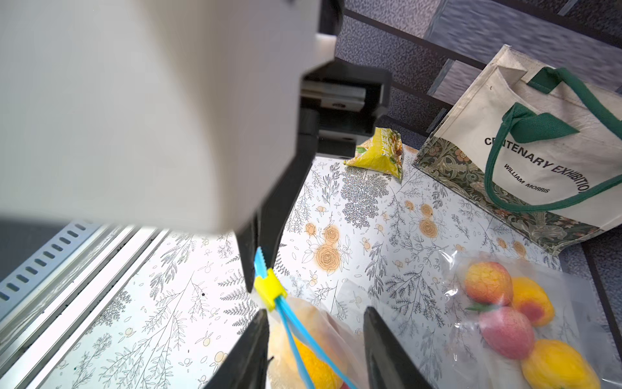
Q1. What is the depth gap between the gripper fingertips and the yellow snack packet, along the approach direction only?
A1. about 388 millimeters

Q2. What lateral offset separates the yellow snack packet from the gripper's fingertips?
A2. right: 134 millimeters

